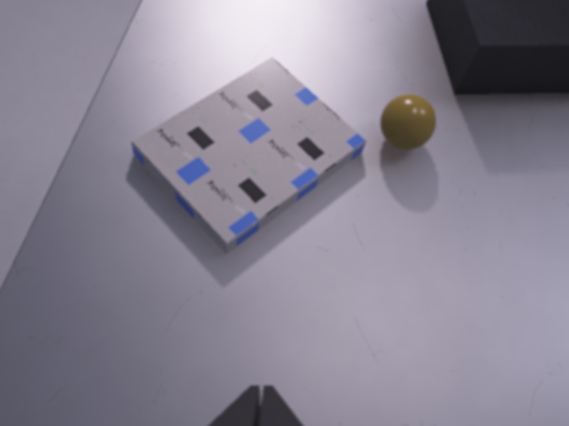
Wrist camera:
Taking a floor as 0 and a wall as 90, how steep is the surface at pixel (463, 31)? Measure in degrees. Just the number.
90
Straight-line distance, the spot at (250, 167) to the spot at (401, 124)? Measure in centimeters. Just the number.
11.6
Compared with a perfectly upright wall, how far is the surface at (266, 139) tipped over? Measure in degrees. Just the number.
90
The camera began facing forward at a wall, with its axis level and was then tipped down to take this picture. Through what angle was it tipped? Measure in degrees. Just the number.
60
